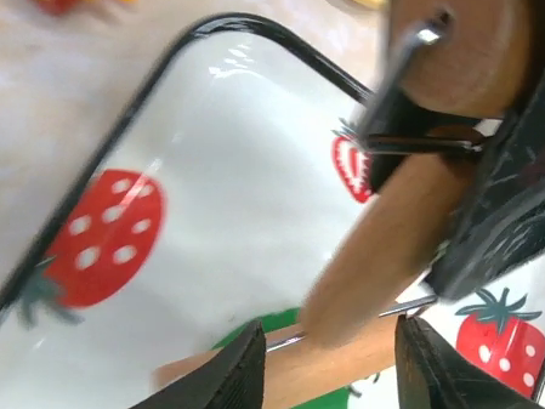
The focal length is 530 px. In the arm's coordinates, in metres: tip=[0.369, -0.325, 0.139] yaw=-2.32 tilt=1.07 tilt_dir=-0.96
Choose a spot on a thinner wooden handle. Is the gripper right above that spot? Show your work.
Thinner wooden handle: at (310, 371)
Spot straight below the gripper: (331, 332)
Error right in the image: about 0.010 m (measured parallel to the ground, though from here the point appears left of the landing spot)
Error up in the image: about -0.014 m
Image right, in the arm's axes = (cos(yaw), sin(yaw)) = (cos(-2.32), sin(-2.32)) = (-0.681, -0.732)
Image up, in the arm's axes = (-sin(yaw), cos(yaw)) = (0.732, -0.681)
Move = error right * image right + error up * image up = 0.010 * (-0.681, -0.732) + (-0.014) * (0.732, -0.681) = (-0.017, 0.002) m
Goal = tip + move = (0.369, -0.325) + (-0.017, 0.002) = (0.352, -0.323) m
Length of the move = sqrt((-0.017)^2 + 0.002^2) = 0.017 m
Lined up (within 0.02 m)? 0.017 < 0.02, so yes
